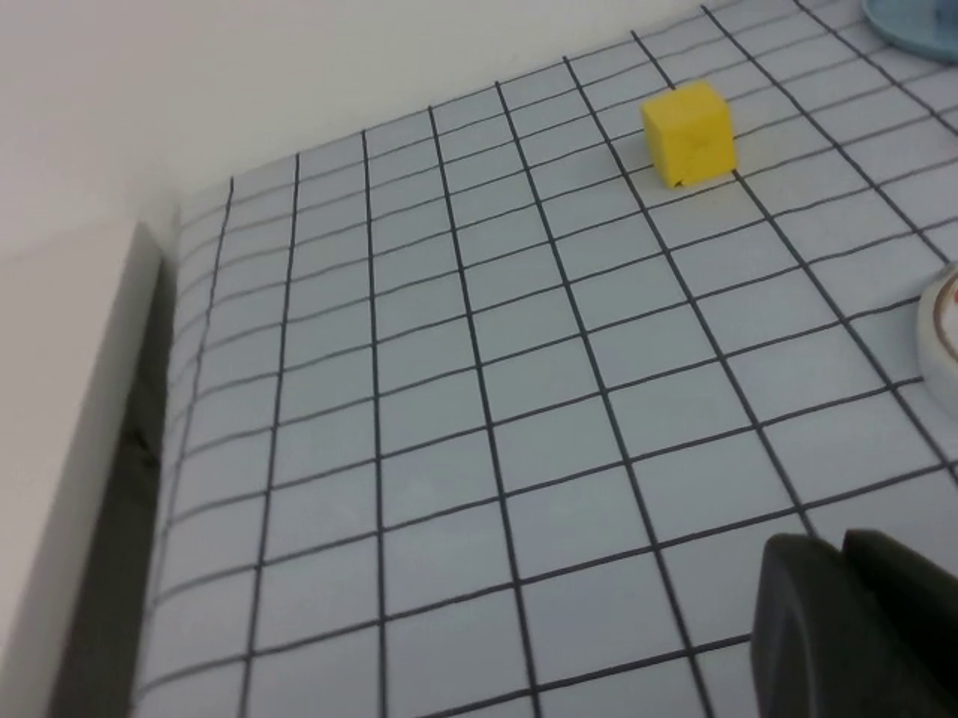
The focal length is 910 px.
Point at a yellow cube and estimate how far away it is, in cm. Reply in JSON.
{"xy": [686, 120], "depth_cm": 45.4}
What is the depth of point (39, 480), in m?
0.46
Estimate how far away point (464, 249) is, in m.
0.50
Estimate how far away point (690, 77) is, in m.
0.57
